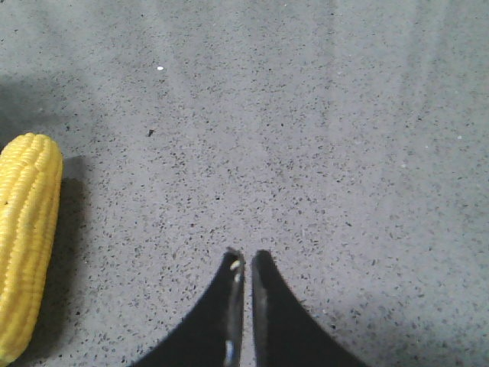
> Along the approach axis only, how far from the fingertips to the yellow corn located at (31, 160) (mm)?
about 145 mm
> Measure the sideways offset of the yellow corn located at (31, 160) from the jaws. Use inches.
left: 5.7 in
